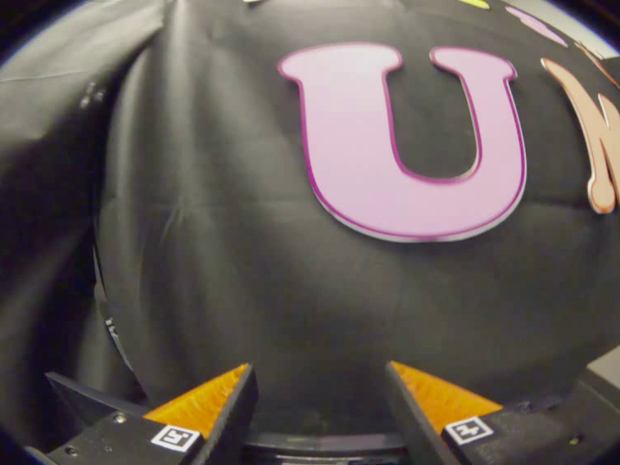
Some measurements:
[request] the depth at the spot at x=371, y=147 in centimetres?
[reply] 24.8 cm
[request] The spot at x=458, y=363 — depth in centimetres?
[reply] 24.5 cm
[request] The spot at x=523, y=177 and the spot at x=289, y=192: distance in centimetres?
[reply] 25.7 cm
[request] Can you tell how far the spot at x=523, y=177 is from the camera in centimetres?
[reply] 22.0 cm
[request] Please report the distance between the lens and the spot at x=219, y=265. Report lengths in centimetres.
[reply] 26.7 cm
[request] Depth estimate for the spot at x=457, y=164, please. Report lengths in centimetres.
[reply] 23.7 cm
